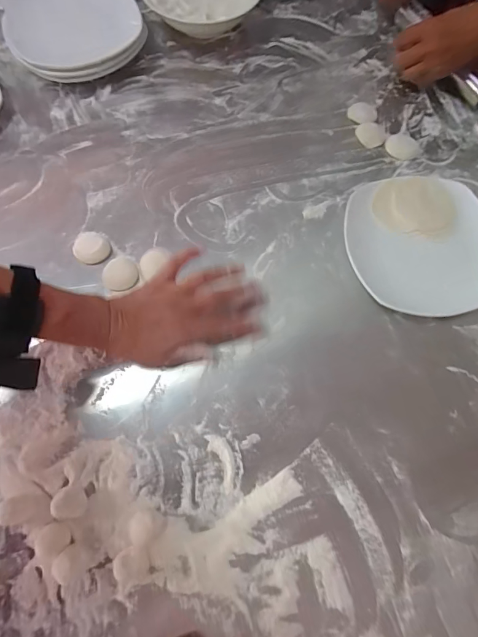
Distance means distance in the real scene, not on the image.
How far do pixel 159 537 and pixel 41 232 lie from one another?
36.3cm

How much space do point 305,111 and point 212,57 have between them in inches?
6.71

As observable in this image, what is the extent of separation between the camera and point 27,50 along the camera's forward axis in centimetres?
60.0

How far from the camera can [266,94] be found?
1.748ft

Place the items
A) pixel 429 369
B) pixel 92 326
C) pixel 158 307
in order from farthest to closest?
pixel 429 369
pixel 158 307
pixel 92 326

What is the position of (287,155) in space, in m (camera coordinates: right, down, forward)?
(0.065, -0.221, 0.496)

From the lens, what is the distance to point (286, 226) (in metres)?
0.465

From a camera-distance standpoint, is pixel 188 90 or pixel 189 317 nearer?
pixel 189 317

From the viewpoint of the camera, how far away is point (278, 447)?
388 mm

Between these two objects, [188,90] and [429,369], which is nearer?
[429,369]

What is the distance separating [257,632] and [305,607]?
0.047 metres

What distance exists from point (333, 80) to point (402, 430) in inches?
19.74

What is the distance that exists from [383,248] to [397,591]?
34.9 centimetres

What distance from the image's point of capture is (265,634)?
344 mm

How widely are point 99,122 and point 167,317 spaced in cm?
32.3

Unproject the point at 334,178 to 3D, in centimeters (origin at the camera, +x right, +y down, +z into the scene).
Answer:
(12.8, -18.9, 49.3)

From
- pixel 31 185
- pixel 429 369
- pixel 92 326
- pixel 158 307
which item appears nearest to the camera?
pixel 92 326

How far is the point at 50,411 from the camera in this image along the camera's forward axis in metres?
0.394

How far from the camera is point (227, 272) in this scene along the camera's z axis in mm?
406

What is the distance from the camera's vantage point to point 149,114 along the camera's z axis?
517 mm

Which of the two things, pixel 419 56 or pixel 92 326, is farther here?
pixel 419 56

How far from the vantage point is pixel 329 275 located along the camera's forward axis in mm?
448

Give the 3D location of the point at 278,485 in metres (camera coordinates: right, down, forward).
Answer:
(0.039, 0.161, 0.376)
